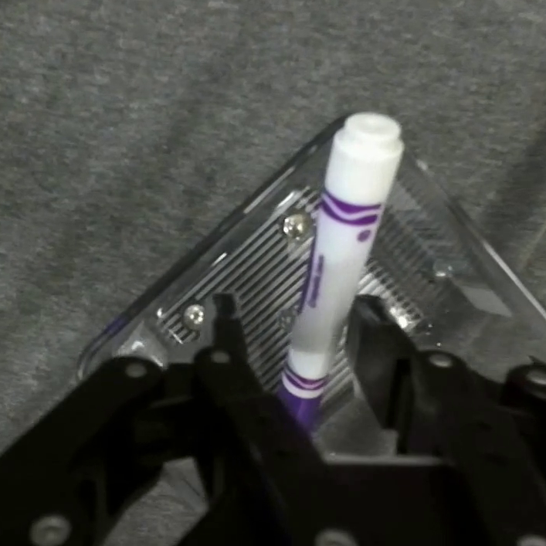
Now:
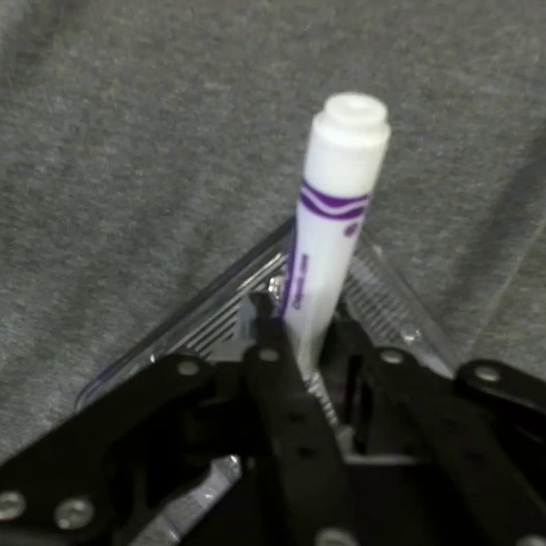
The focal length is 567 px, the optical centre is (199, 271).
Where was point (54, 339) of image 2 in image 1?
[38, 291]
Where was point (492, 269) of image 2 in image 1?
[525, 217]
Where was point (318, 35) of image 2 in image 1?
out of view
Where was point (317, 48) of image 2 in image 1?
out of view
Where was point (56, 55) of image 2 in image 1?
out of view
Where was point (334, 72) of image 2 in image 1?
out of view
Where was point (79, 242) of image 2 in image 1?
[65, 184]
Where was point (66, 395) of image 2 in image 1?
[54, 351]
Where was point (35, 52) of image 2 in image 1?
out of view
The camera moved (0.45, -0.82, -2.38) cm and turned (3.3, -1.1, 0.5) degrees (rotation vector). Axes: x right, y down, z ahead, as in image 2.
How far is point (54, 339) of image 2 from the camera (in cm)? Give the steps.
Match in image 1: (38, 291)
Lens distortion: small
Without the rotation = (38, 291) rotated by (-3.3, 1.1, -0.5) degrees = (49, 325)
Parallax in y = 325 − 339 = -14 px
Pixels from centre = 325 − 271 = 54 px
Depth = (focal length × move down − pixels from centre × move ahead) ÷ parallax = (567 × (-0.82) − 54 × (-2.38)) ÷ (-14) = (-464.94 − (-128.52)) ÷ (-14) = -336.42 ÷ (-14) = 24.0 cm
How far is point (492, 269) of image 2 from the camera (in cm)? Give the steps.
Match in image 1: (525, 217)
Lens distortion: small
Without the rotation = (525, 217) rotated by (-3.3, 1.1, -0.5) degrees = (538, 246)
Parallax in x = 538 − 492 = 46 px
Pixels from centre = 538 − 199 = 339 px
Depth = (focal length × move right − pixels from centre × move ahead) ÷ parallax = (567 × 0.45 − 339 × (-2.38)) ÷ 46 = (255.15 − (-806.82)) ÷ 46 = 1061.97 ÷ 46 = 23.1 cm
